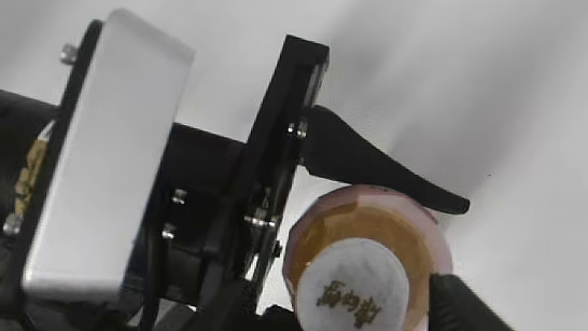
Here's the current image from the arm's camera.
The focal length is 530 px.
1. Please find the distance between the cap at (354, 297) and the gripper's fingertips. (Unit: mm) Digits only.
16
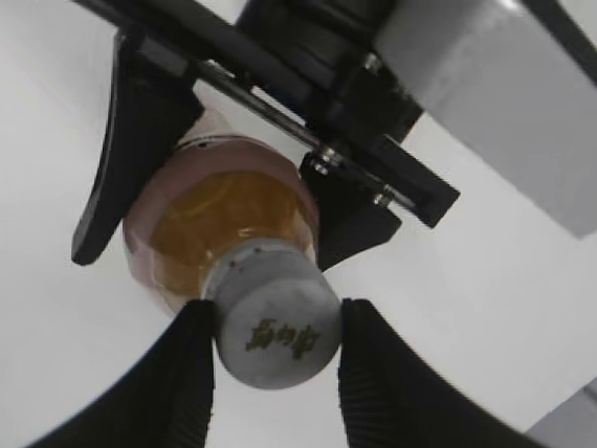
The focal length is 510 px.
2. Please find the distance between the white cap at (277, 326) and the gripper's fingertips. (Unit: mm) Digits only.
11
